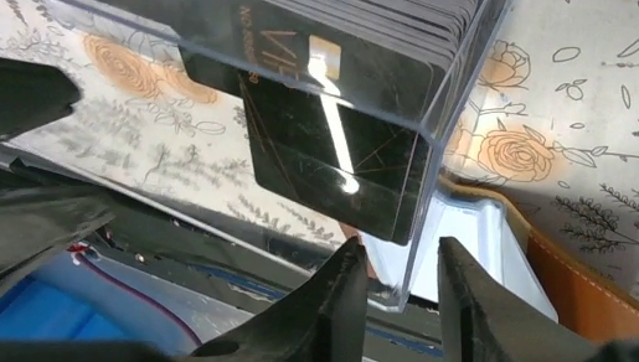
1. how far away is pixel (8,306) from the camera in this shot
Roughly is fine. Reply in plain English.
850 mm from the camera.
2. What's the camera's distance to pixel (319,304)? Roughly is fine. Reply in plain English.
Roughly 95 mm.
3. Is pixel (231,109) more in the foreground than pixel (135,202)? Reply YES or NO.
YES
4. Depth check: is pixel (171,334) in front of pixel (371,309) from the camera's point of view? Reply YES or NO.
NO
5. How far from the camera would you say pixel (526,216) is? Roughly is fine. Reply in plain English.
Depth: 206 mm.
